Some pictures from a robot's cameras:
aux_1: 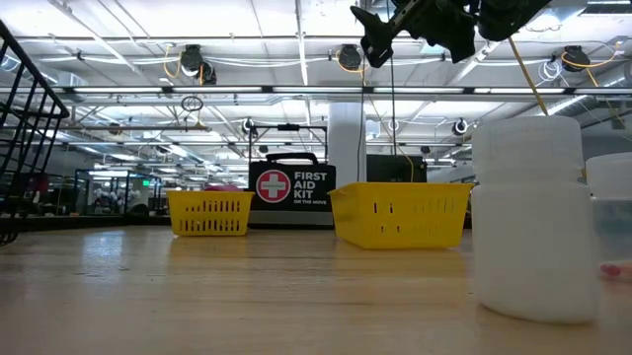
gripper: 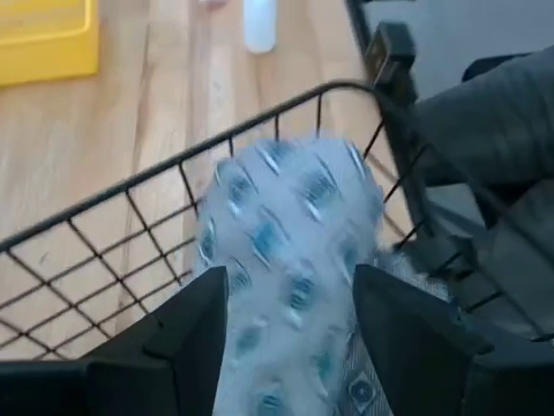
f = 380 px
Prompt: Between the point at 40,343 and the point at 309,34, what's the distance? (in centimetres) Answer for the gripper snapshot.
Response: 39.7

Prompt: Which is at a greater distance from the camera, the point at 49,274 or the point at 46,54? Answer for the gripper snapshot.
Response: point at 46,54

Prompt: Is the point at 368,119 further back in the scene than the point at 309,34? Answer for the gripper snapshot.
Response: nope

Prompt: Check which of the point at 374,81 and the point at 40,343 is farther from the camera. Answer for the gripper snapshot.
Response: point at 374,81

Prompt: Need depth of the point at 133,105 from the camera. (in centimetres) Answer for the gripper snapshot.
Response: 36.1

